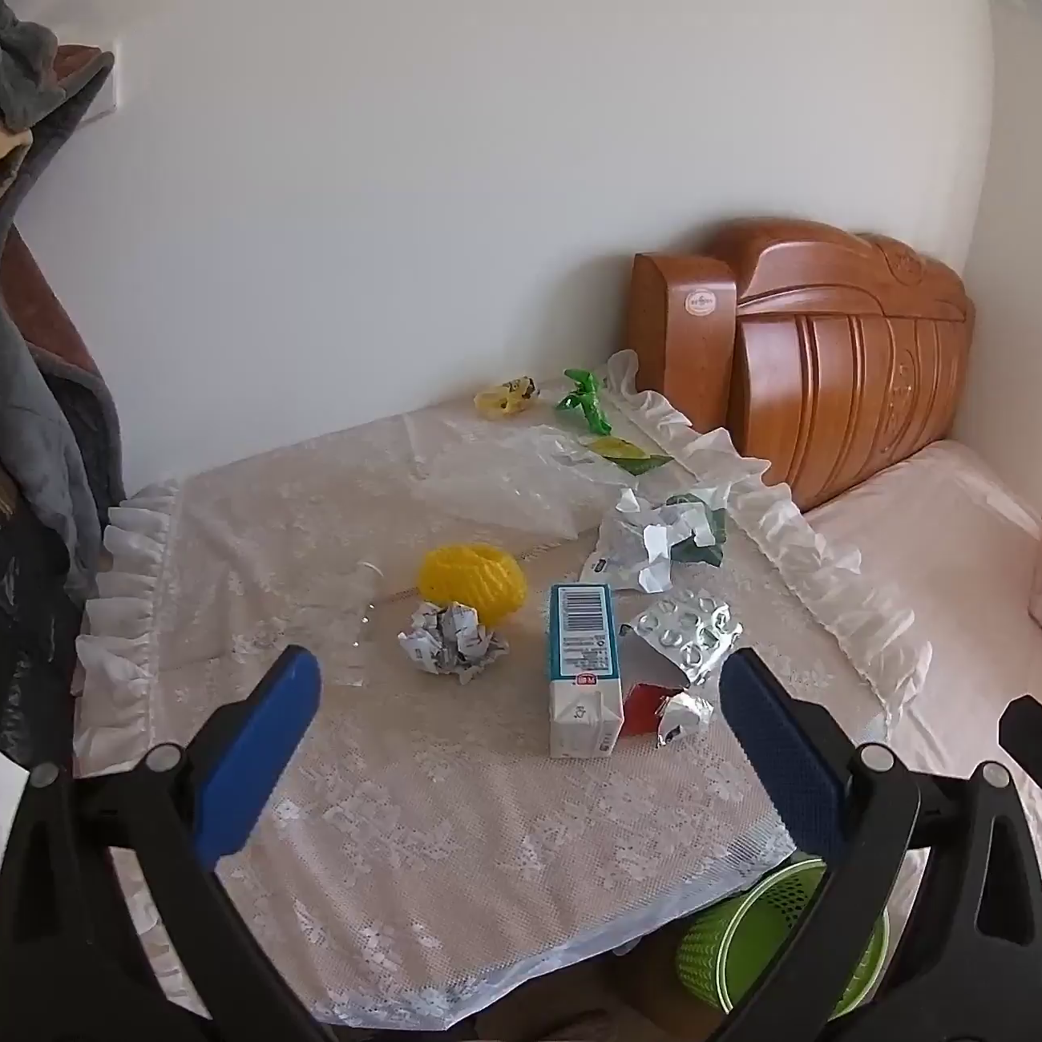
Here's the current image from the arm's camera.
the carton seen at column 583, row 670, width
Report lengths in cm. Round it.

~4 cm

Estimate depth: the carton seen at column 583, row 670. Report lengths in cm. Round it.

~29 cm

